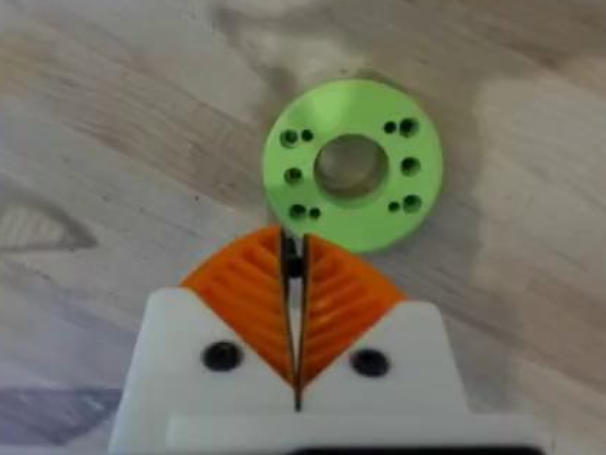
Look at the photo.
Q: Camera distance of pixel [285, 35]?
[A] 518 millimetres
[B] 263 millimetres
A: [B] 263 millimetres
Q: Please determine how far apart pixel [285, 35] and pixel [596, 199] are.
[A] 119 millimetres
[B] 183 millimetres
A: [B] 183 millimetres
Q: distance from pixel [357, 246] to pixel [387, 147]?
[A] 54 millimetres
[B] 25 millimetres
A: [A] 54 millimetres
Q: Now find how far pixel [285, 43] is from pixel [182, 128].
[A] 21 millimetres
[B] 39 millimetres
[C] 71 millimetres
A: [C] 71 millimetres
Q: I want to know how far pixel [357, 246] is from the camera.
[A] 576 millimetres
[B] 276 millimetres
A: [B] 276 millimetres
Q: camera to pixel [285, 43] distance pls
[A] 127 millimetres
[B] 264 millimetres
A: [B] 264 millimetres
Q: Could you estimate how far pixel [387, 147] is from the camera?
[A] 493 millimetres
[B] 258 millimetres
[C] 135 millimetres
[D] 942 millimetres
A: [B] 258 millimetres
